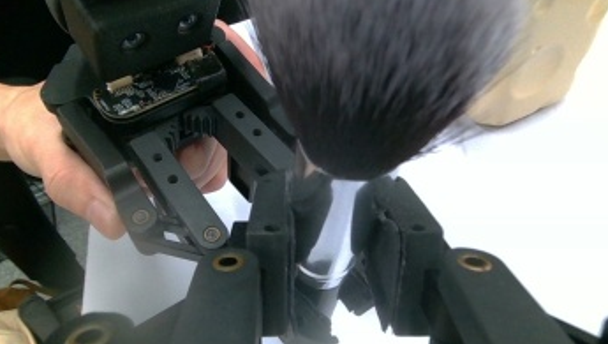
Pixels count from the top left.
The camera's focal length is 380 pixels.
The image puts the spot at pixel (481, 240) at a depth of 23.5 cm.
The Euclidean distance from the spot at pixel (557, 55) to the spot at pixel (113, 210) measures 26.8 cm.
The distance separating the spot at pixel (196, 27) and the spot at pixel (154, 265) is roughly 18.7 cm.
